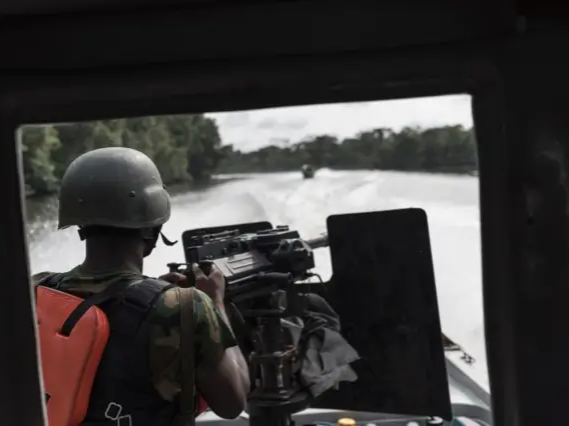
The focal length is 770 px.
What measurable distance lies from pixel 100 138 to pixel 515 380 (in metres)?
0.63

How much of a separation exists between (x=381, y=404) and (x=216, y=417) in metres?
0.48

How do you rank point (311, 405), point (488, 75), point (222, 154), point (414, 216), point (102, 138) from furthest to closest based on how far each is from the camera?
1. point (311, 405)
2. point (414, 216)
3. point (222, 154)
4. point (102, 138)
5. point (488, 75)

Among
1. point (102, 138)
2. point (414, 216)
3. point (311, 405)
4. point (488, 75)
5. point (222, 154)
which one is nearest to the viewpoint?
point (488, 75)

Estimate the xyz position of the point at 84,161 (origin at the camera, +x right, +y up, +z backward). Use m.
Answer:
(-0.42, 0.11, -1.63)

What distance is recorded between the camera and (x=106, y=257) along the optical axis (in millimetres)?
1662

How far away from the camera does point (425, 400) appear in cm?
195

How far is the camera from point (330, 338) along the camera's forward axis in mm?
2073

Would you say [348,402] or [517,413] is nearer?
[517,413]

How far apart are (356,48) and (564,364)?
1.22ft

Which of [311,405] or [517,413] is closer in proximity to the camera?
[517,413]

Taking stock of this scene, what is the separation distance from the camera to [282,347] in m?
2.02

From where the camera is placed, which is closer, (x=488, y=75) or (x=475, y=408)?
(x=488, y=75)

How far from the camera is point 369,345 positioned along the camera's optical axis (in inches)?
79.8

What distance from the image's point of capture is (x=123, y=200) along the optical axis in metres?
1.67

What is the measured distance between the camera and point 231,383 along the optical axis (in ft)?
5.27

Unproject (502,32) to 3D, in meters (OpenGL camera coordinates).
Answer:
(0.21, 0.18, -0.76)

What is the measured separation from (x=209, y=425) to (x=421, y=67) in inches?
63.7

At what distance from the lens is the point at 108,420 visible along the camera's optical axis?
1.53 metres

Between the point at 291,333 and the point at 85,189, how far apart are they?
70 cm

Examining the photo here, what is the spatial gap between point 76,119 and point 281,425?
134 centimetres

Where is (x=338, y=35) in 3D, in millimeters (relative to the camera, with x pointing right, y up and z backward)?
(53, 177, -769)

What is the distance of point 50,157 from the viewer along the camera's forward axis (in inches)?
40.3
